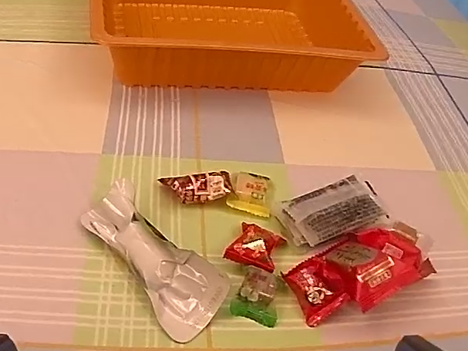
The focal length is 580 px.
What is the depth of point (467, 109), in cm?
58.3
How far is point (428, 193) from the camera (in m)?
0.467
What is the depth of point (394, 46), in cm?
65.6
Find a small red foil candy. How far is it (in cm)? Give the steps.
Location: (314, 281)
Opposite edges: (301, 262), (331, 314)
Size in pixels = √((331 − 301)² + (314 − 262)²) = 60 px
Physical size ≈ 3.8 cm
Depth = focal length × physical size / size in pixels = 580 × 3.8 / 60 = 36.7 cm
